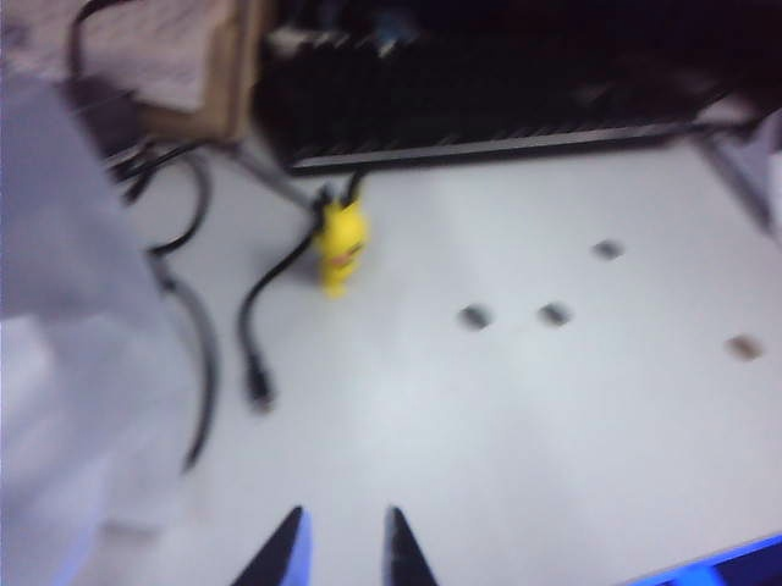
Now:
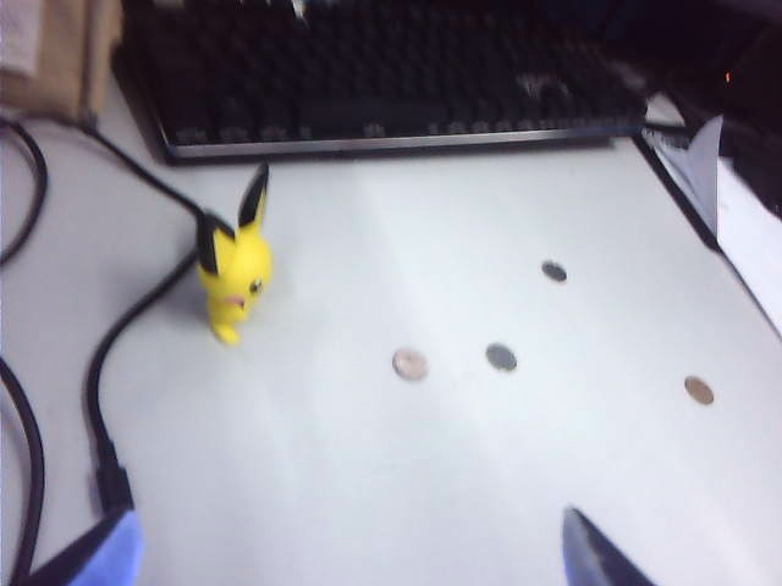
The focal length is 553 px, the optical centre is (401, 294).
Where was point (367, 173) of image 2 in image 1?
[441, 176]
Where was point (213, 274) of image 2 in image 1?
[326, 238]
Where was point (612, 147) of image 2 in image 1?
[668, 146]
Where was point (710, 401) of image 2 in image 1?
[756, 355]
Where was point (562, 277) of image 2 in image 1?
[616, 255]
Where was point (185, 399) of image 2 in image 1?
[307, 332]
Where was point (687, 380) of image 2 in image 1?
[733, 338]
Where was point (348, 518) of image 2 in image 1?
[425, 417]
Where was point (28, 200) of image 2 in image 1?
[194, 202]
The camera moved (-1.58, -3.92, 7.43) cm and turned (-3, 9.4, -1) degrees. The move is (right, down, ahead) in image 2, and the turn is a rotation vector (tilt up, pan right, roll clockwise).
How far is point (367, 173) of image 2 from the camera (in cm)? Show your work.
Same point in image 1: (441, 176)
Lens distortion: small
With the camera's turn undone = (441, 176) rotated by (3, -9.4, 1) degrees = (352, 145)
Shift in y = 145 − 173 = -28 px
Pixels from centre = 145 − 294 = -149 px
Depth = (focal length × move down − pixels from centre × move ahead) ÷ shift = (553 × (-3.92) − (-149) × 7.43) ÷ (-28) = (-2167.76 − (-1107.07)) ÷ (-28) = -1060.69 ÷ (-28) = 37.9 cm
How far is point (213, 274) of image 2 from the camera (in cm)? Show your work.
Same point in image 1: (326, 238)
Lens distortion: small
With the camera's turn undone = (326, 238) rotated by (3, -9.4, 1) degrees = (231, 204)
Shift in y = 204 − 274 = -70 px
Pixels from centre = 204 − 294 = -90 px
Depth = (focal length × move down − pixels from centre × move ahead) ÷ shift = (553 × (-3.92) − (-90) × 7.43) ÷ (-70) = (-2167.76 − (-668.7)) ÷ (-70) = -1499.06 ÷ (-70) = 21.4 cm
